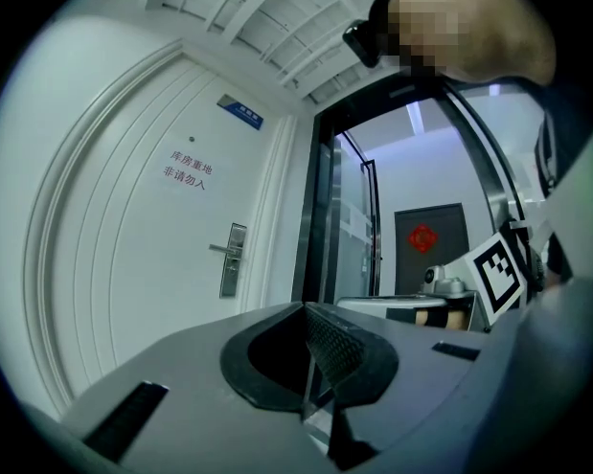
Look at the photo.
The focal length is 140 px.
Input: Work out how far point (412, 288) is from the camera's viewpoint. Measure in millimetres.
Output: 2585mm
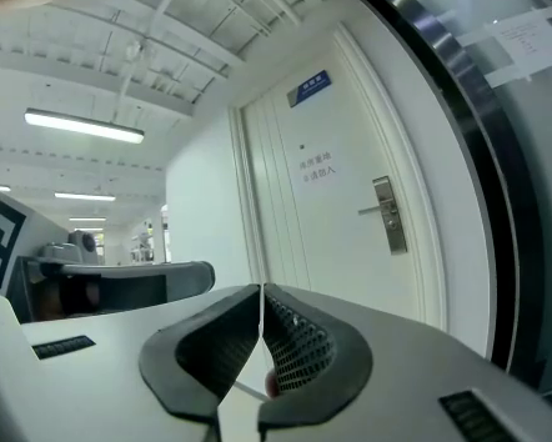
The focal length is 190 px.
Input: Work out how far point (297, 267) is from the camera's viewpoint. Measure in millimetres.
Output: 997mm
